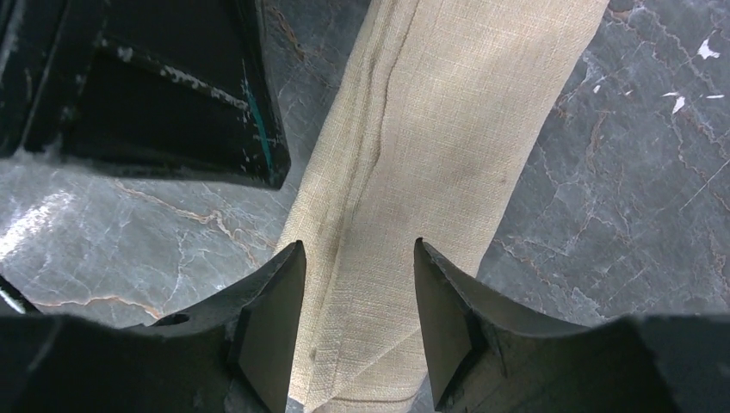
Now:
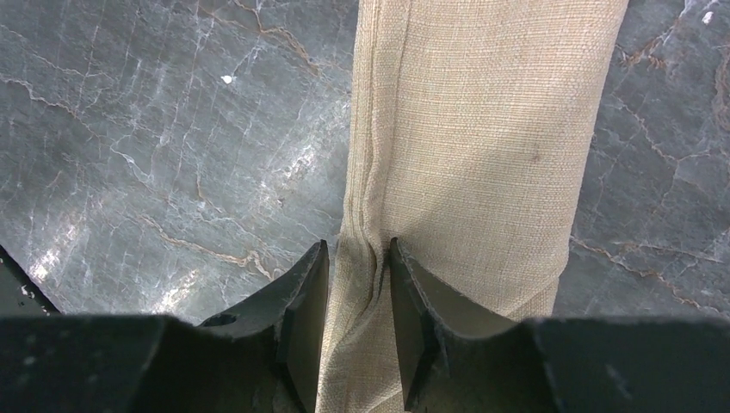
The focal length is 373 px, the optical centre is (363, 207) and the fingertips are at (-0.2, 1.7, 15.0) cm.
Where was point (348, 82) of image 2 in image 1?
[330, 74]
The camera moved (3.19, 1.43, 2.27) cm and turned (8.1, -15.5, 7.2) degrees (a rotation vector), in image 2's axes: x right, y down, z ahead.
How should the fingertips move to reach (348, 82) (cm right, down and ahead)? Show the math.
In image 1: (330, 74)
Lens distortion: small
Without the rotation = (330, 74) rotated by (-8.1, 15.5, -7.2) degrees = (418, 129)
Shift in x = 418 - 348 = 70 px
Pixels from centre = 418 - 363 = 55 px
Depth = (focal length * move right - pixels from centre * move ahead) / shift = (373 * 3.19 - 55 * 2.27) / 70 = (1189.87 - 124.85) / 70 = 1065.02 / 70 = 15.2 cm
Right of the camera = (x - centre x) * depth / focal length = (348 - 363) * 15.2 / 373 = -0.6 cm
Down from the camera = (y - centre y) * depth / focal length = (82 - 207) * 15.2 / 373 = -5.1 cm
Offset = (right, down, depth) - fingertips = (-0.6, -5.1, 15.2) - (-0.2, 1.7, 15.0) = (-0.4, -6.8, 0.2) cm
If I closed now, would that point be between the fingertips? no
